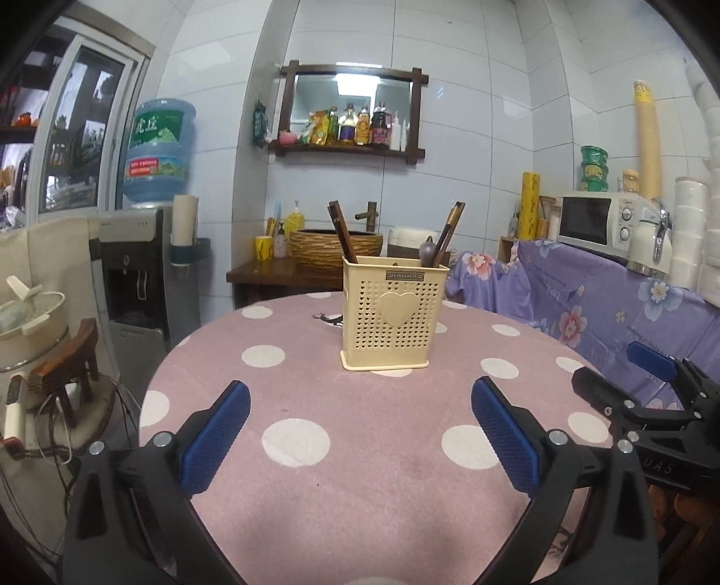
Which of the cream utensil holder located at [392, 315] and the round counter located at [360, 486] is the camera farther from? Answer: the cream utensil holder
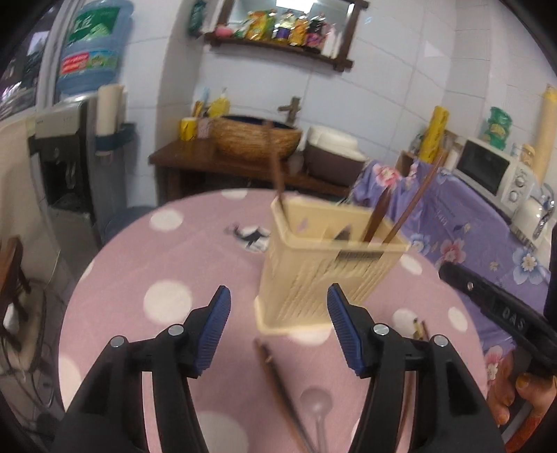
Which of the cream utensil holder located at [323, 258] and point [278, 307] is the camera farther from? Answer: point [278, 307]
